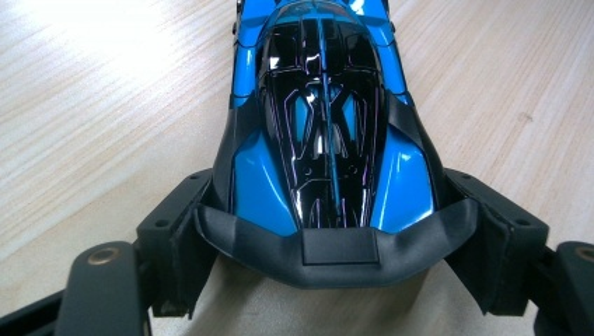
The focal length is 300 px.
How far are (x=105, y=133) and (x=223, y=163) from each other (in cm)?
7.3

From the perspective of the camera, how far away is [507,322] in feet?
0.290

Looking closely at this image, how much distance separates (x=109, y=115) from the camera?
0.426 ft

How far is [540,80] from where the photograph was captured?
0.464ft

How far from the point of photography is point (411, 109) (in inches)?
3.49

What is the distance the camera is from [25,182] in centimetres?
11.3

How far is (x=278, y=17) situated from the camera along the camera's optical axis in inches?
4.03

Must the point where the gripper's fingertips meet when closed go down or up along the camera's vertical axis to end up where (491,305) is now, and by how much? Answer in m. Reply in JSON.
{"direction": "down", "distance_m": 0.024}

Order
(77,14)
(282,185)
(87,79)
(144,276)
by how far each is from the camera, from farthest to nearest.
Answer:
(77,14) > (87,79) > (282,185) > (144,276)

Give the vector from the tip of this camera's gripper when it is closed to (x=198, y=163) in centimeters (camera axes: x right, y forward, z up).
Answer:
(-4.9, 0.5, 0.8)

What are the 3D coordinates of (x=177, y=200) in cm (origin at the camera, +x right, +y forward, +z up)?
(-2.9, 7.3, -0.8)

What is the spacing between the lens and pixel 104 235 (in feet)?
0.338

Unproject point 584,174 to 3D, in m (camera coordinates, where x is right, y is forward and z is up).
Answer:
(0.111, 0.115, -0.003)

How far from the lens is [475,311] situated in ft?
0.301

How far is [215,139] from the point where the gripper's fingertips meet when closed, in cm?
4.9

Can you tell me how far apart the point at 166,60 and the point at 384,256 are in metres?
0.138

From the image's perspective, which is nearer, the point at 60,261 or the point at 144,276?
the point at 144,276

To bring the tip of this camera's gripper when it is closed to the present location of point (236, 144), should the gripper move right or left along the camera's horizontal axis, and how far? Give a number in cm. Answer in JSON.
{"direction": "left", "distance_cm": 2.7}

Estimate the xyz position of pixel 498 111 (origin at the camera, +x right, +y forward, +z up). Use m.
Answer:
(0.088, 0.131, 0.025)

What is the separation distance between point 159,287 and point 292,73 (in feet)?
0.213

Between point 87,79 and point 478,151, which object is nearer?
point 478,151

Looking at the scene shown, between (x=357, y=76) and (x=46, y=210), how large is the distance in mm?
117

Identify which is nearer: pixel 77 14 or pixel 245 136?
pixel 245 136

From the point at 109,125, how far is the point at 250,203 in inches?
3.41

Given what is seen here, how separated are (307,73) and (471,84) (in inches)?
3.70

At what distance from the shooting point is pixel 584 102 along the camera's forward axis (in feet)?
0.439

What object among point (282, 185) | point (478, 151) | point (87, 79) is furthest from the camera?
point (87, 79)
